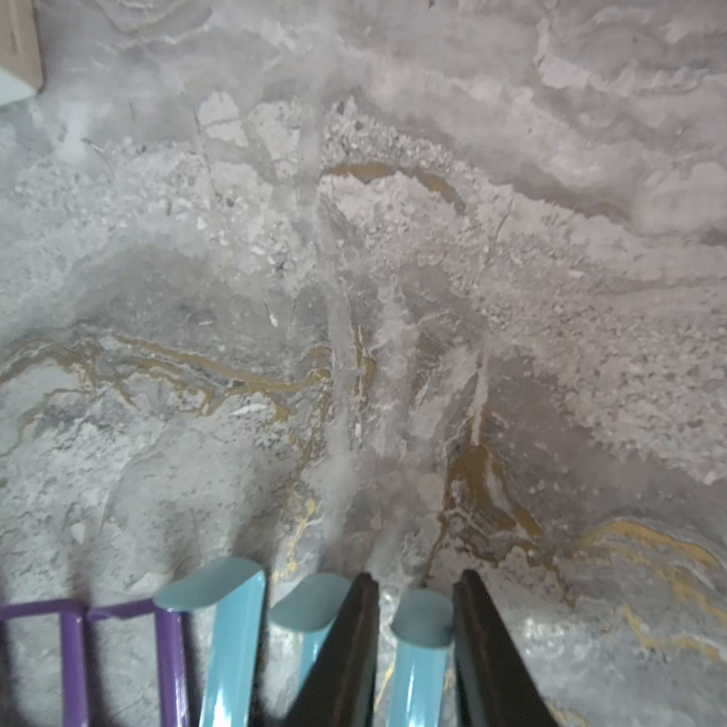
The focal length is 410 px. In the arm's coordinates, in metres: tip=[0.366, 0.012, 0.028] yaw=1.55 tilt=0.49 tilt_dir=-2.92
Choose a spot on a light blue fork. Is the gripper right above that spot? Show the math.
Light blue fork: at (418, 656)
Spot straight below the gripper: (431, 557)
Gap right in the picture ≈ -0.003 m
Gap up in the picture ≈ -0.024 m
Picture right, in the arm's axes = (cos(yaw), sin(yaw)) = (cos(1.55), sin(1.55)) = (0.021, 1.000)
Picture up, in the arm's axes = (-sin(yaw), cos(yaw)) = (-1.000, 0.021)
Move = gap right * picture right + gap up * picture up = -0.003 * (0.021, 1.000) + (-0.024) * (-1.000, 0.021) = (0.024, -0.004) m
Goal = tip + move = (0.366, 0.012) + (0.024, -0.004) = (0.390, 0.008) m
Length of the move = sqrt(0.024^2 + (-0.004)^2) = 0.024 m
Lined up (within 0.02 m)? 0.024 >= 0.02, so no
